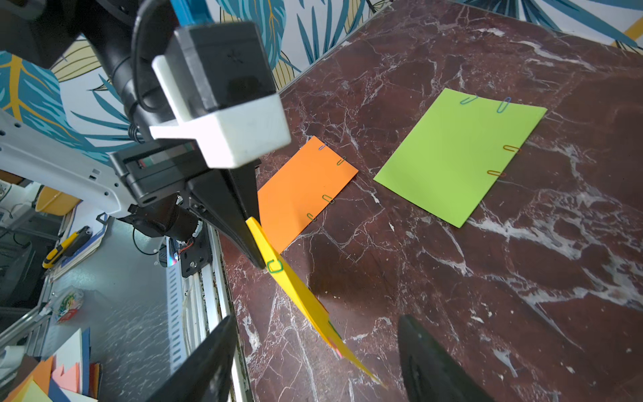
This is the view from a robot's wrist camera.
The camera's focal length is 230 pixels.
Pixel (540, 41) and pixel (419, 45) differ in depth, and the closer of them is pixel (540, 41).
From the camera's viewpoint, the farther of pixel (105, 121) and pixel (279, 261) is pixel (105, 121).
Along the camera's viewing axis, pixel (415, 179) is 36.6 centimeters out.
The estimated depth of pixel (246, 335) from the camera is 36.8 centimeters.
